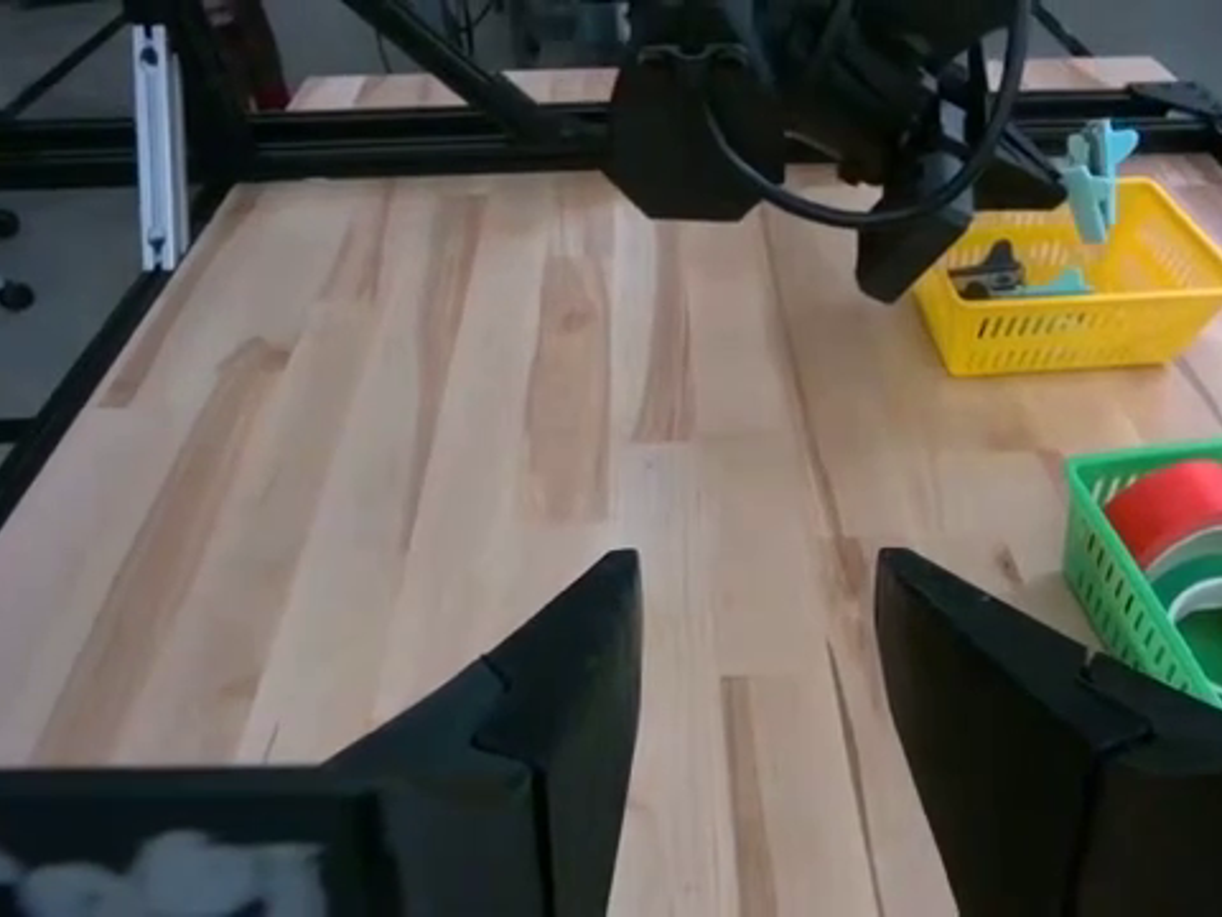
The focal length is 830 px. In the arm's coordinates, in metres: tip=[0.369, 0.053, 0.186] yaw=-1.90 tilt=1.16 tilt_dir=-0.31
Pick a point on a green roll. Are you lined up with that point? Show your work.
Green roll: pixel (1215, 584)
Where the gripper would land if lowered vertically: below the picture
Error right in the picture ≈ 0.169 m
Error up in the picture ≈ 0.117 m
Picture right, in the arm's axes = (cos(yaw), sin(yaw)) = (cos(-1.90), sin(-1.90)) = (-0.323, -0.946)
Picture up, in the arm's axes = (-sin(yaw), cos(yaw)) = (0.946, -0.323)
Move = error right × picture right + error up × picture up = 0.169 × (-0.323, -0.946) + 0.117 × (0.946, -0.323) = (0.056, -0.198) m
Goal = tip + move = (0.369, 0.053) + (0.056, -0.198) = (0.425, -0.145) m
Length of the move = √(0.056² + (-0.198)²) = 0.206 m
Lined up (within 0.02 m)? 0.206 ≥ 0.02, so no
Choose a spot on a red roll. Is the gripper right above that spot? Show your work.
Red roll: pixel (1187, 513)
Where the gripper would land if lowered vertically: below the picture
Error right in the picture ≈ 0.160 m
Error up in the picture ≈ 0.135 m
Picture right, in the arm's axes = (cos(yaw), sin(yaw)) = (cos(-1.90), sin(-1.90)) = (-0.323, -0.946)
Picture up, in the arm's axes = (-sin(yaw), cos(yaw)) = (0.946, -0.323)
Move = error right × picture right + error up × picture up = 0.160 × (-0.323, -0.946) + 0.135 × (0.946, -0.323) = (0.076, -0.195) m
Goal = tip + move = (0.369, 0.053) + (0.076, -0.195) = (0.445, -0.142) m
Length of the move = √(0.076² + (-0.195)²) = 0.209 m
Lined up (within 0.02 m)? 0.209 ≥ 0.02, so no
